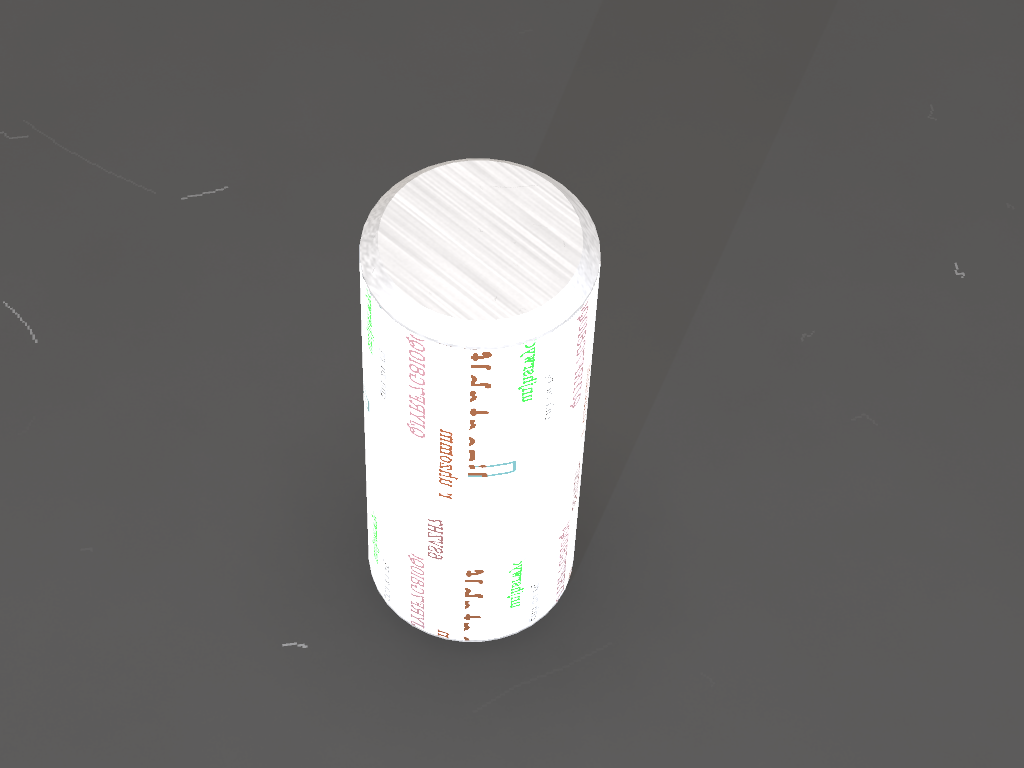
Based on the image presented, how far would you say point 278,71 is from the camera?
77.1cm

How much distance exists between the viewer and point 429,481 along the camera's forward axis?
59.8 cm

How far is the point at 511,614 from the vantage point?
0.647 m

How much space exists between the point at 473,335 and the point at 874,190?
0.767 feet

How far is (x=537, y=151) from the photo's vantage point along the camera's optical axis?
755 mm

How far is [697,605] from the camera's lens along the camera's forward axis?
0.667 metres

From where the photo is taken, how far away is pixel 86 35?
77.7cm

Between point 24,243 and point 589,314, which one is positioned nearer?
point 589,314

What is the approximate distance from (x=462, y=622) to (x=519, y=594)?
17mm

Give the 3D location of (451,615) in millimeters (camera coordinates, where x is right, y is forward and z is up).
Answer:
(-15, 644, -58)

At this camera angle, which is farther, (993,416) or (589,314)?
(993,416)

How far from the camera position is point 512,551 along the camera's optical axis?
622mm

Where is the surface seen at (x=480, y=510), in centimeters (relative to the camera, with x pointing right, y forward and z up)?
(-0.7, 60.4, -3.0)

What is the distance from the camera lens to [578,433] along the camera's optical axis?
60.6cm

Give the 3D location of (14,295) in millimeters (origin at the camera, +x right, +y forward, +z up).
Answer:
(-139, 719, 25)

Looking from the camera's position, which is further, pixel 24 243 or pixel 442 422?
pixel 24 243

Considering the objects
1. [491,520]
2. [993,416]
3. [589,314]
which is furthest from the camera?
[993,416]

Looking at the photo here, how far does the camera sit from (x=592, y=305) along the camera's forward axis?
56.9cm

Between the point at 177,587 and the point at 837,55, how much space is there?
266 millimetres

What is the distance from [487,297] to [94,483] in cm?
17.3

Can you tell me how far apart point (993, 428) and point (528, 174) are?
0.189 m

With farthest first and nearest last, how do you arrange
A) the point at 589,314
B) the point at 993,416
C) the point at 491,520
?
1. the point at 993,416
2. the point at 491,520
3. the point at 589,314

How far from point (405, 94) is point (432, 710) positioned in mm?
207
